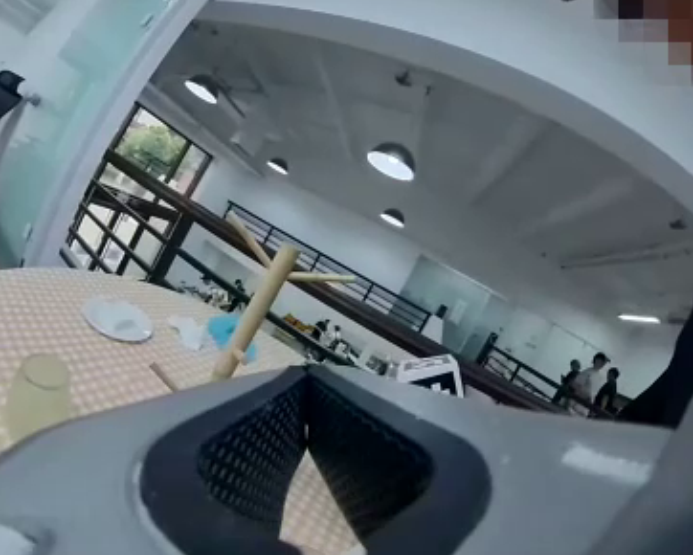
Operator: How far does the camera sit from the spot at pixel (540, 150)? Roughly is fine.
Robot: ~334 centimeters
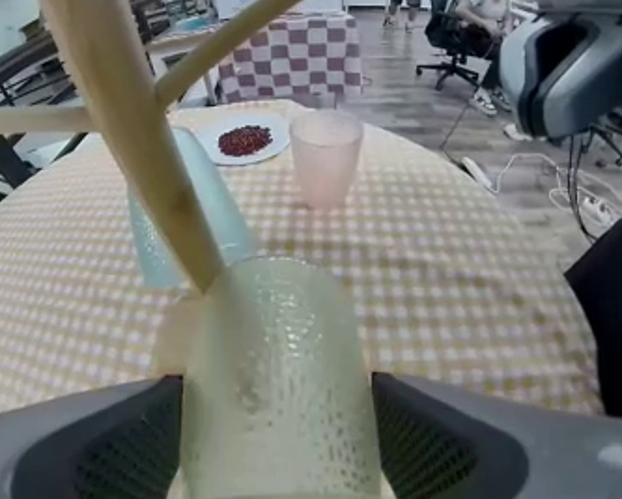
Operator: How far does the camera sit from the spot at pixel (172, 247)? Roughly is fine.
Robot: ~11 centimeters
